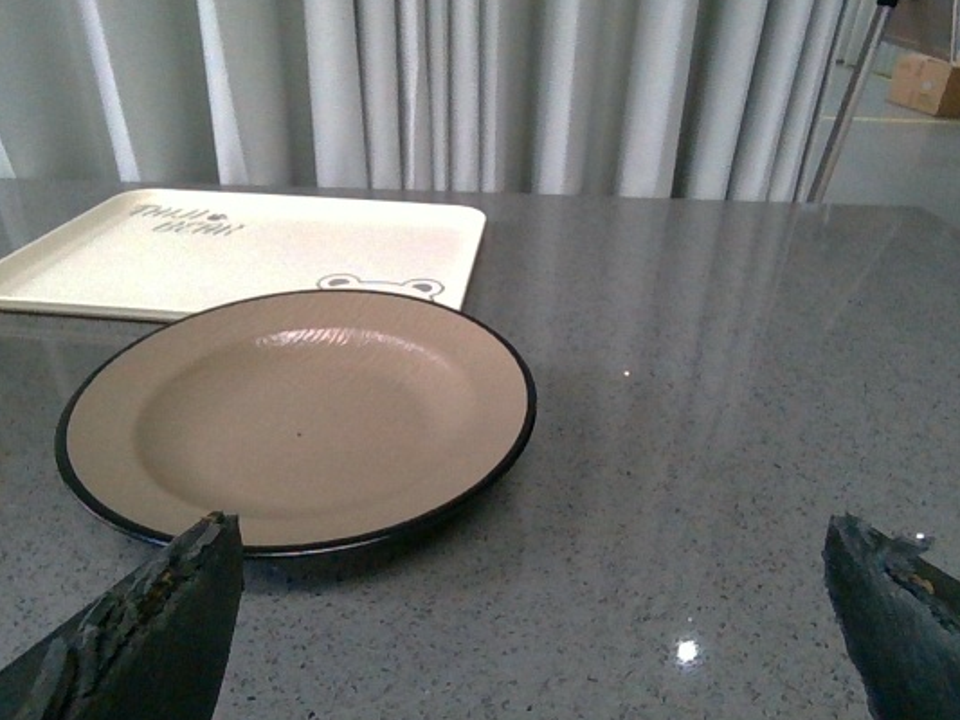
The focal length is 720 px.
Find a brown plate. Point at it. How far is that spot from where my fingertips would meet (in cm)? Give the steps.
Where the fingertips would meet: at (516, 535), depth ≈ 10.0 cm
Brown plate: at (334, 418), depth ≈ 38.3 cm
Forward = object depth - fingertip depth = 38.3 - 10.0 = 28.3 cm
Right of the fingertips ≈ -7.5 cm
Down from the fingertips ≈ 0.1 cm
Distance = √(forward² + right² + down²) = √(28.3² + (-7.5)² + 0.1²) = 29.3 cm
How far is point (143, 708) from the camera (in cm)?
7.5
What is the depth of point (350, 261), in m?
0.618
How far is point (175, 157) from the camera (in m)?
0.812
